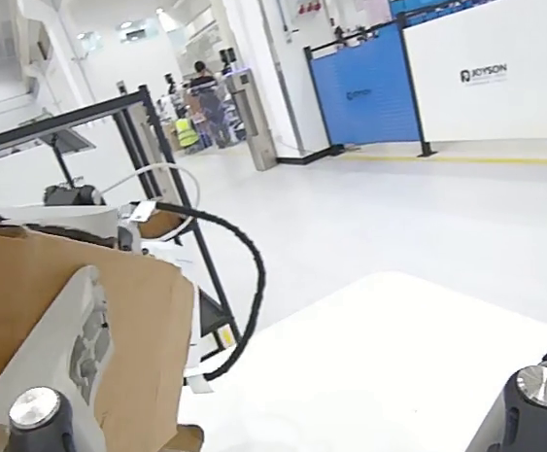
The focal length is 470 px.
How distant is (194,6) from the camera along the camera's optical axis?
18.368 feet

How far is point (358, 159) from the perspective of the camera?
13.849 ft

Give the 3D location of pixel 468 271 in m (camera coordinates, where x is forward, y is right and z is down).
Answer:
(1.920, 0.783, 0.201)

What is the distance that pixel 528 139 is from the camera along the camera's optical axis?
3.10 meters

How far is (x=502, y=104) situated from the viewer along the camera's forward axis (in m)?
2.99

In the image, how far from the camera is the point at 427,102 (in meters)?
3.46

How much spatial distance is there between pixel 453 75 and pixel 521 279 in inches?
76.01

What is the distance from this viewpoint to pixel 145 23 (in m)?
5.66

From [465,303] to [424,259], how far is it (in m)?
1.63

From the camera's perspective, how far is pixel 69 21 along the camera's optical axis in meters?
5.55

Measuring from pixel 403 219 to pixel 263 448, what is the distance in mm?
2332

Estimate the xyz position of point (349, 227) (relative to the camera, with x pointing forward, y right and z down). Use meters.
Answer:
(2.759, 0.388, 0.027)

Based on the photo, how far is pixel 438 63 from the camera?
10.738 ft

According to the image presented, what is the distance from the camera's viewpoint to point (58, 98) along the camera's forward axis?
18.362 ft

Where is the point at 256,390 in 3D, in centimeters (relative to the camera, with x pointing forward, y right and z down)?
(55.0, -3.0, 19.6)

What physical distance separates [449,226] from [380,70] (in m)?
1.79

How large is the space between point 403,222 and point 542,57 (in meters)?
1.31
